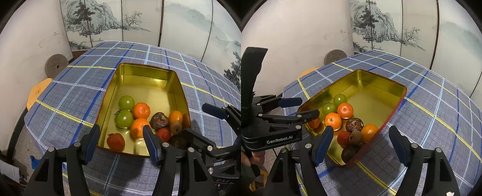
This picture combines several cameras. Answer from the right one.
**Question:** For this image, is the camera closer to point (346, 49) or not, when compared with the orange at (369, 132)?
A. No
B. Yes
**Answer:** A.

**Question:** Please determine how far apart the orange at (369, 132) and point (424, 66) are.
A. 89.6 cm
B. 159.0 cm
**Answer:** A.

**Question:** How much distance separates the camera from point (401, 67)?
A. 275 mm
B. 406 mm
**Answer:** B.

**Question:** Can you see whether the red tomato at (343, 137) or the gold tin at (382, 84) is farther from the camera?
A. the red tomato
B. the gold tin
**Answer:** B.

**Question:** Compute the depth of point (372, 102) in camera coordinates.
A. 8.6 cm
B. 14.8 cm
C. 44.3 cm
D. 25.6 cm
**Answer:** D.

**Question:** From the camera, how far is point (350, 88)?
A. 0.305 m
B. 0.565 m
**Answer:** A.

